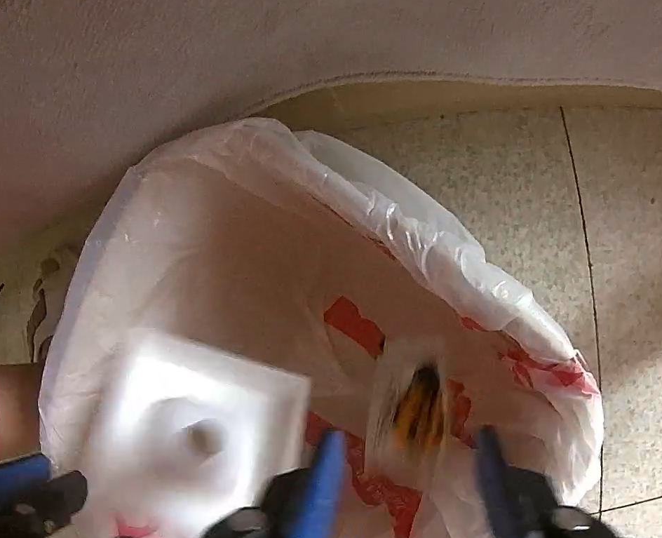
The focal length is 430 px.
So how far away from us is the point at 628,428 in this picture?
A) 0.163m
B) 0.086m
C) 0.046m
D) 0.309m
D)
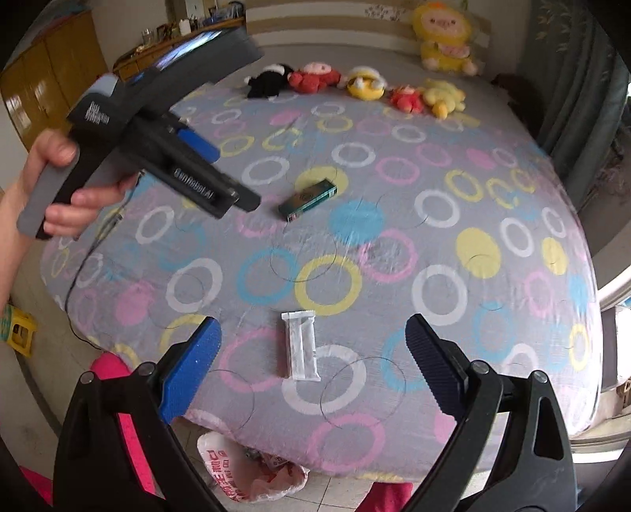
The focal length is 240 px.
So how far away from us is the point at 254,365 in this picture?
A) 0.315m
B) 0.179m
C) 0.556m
A)
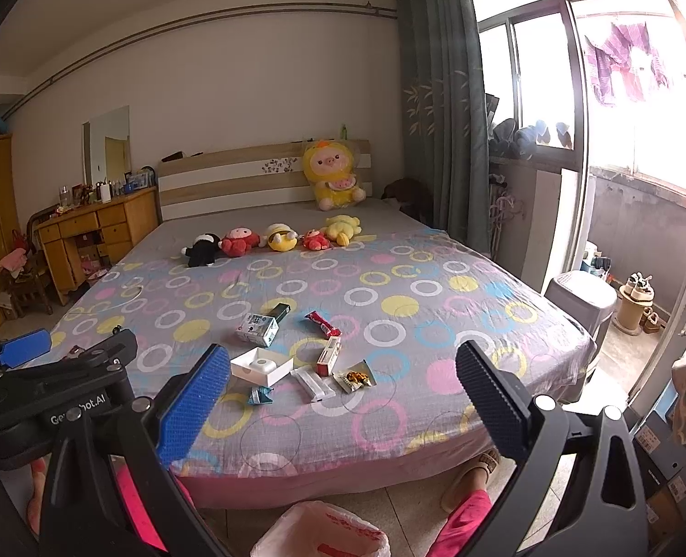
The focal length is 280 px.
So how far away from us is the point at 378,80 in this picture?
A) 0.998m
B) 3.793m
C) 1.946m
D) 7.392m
C)
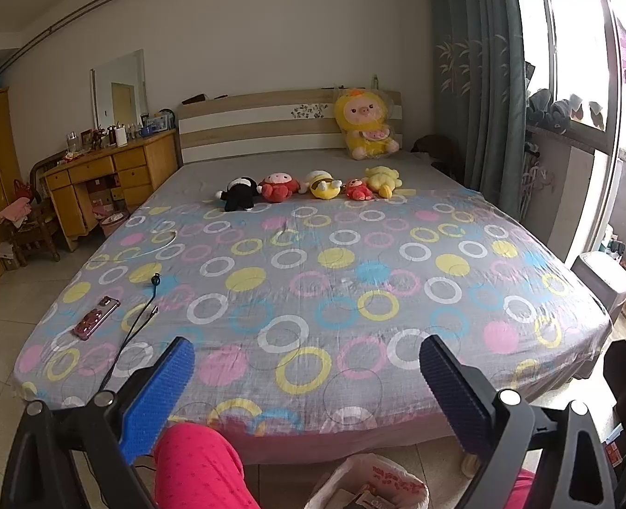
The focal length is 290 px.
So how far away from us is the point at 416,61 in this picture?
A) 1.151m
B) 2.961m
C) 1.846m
C)
